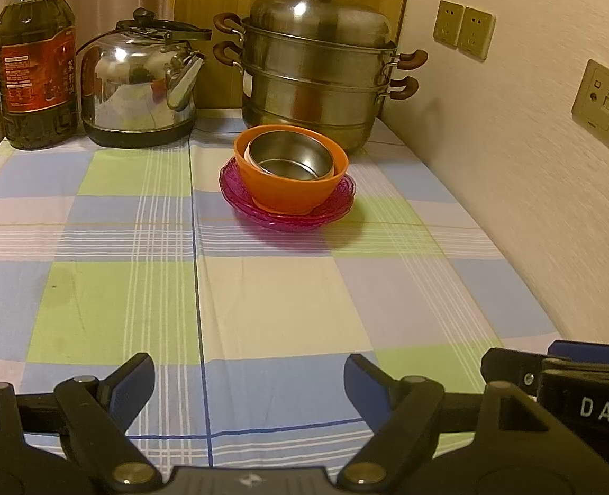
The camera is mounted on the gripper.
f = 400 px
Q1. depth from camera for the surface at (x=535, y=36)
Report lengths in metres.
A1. 0.469 m.

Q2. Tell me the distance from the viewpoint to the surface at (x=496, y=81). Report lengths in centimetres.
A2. 57.6 cm.

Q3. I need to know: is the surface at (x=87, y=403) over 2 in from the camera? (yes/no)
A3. Yes.

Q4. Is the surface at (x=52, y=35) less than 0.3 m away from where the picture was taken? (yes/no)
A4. No.

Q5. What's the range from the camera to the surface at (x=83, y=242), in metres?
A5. 0.446 m.

